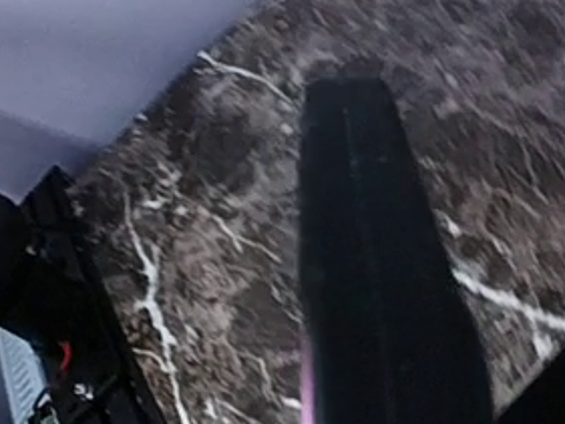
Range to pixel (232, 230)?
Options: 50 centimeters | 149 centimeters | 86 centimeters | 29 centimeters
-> 50 centimeters
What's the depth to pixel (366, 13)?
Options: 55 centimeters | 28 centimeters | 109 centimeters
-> 55 centimeters
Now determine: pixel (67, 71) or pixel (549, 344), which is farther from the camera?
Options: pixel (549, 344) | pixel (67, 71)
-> pixel (67, 71)
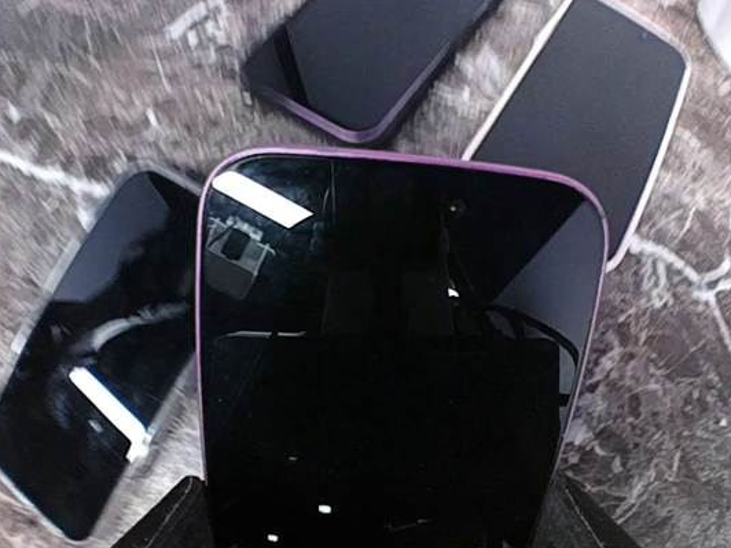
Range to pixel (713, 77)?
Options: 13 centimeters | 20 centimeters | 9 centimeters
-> 20 centimeters
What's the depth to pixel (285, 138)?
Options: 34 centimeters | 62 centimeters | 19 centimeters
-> 19 centimeters
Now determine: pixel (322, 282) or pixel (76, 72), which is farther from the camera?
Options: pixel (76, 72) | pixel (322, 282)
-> pixel (76, 72)
